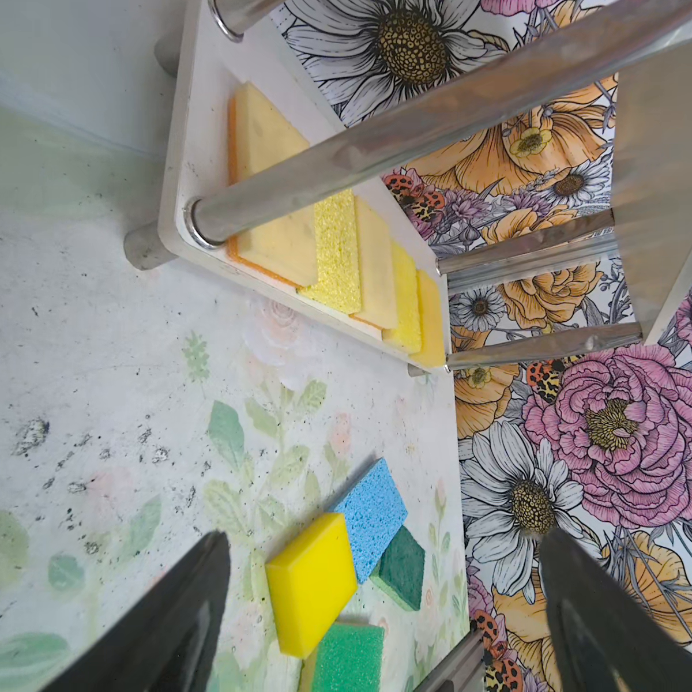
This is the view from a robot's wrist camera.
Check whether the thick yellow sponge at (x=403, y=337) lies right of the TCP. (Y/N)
Y
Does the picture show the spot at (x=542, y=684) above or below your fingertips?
In the picture, the spot at (x=542, y=684) is below the fingertips.
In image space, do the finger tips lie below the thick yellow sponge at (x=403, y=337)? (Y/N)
Y.
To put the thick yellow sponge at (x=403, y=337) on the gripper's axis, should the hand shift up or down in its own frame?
For pointing at the thick yellow sponge at (x=403, y=337), the required vertical shift in the end effector's frame is down.
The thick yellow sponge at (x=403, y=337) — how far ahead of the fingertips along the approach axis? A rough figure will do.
The thick yellow sponge at (x=403, y=337) is 13 inches ahead.
